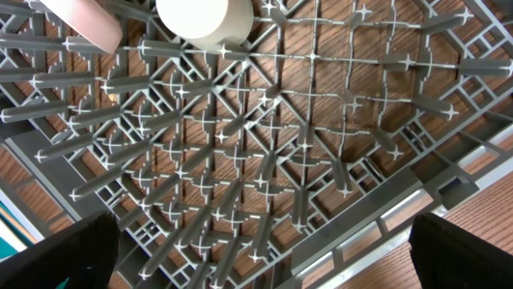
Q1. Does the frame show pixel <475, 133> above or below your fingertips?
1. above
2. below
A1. 1. above

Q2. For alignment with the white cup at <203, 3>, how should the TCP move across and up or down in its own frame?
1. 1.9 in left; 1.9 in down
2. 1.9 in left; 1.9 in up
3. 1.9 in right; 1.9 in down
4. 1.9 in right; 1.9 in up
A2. 2. 1.9 in left; 1.9 in up

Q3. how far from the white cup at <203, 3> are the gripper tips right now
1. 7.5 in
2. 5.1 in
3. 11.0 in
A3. 1. 7.5 in

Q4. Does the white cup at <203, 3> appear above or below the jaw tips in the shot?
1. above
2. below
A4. 1. above

